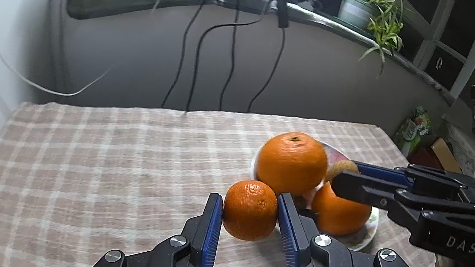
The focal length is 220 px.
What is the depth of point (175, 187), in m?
0.233
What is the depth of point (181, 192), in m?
0.231
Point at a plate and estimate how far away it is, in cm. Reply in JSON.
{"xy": [364, 238], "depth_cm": 21.1}
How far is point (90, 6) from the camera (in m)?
0.274
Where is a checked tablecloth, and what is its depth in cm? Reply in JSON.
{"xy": [94, 174], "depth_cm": 20.5}
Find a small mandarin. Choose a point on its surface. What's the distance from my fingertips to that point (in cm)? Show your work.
Where the fingertips would meet: pixel (250, 200), depth ≈ 13.1 cm
Small mandarin: pixel (250, 210), depth ≈ 11.1 cm
Ahead = object depth − fingertip depth = 11.1 − 13.1 = -2.0 cm
Right of the fingertips ≈ 0.0 cm
Down from the fingertips ≈ 0.0 cm
Distance = √(ahead² + right² + down²) = √((-2.0)² + 0.0² + 0.0²) = 2.0 cm
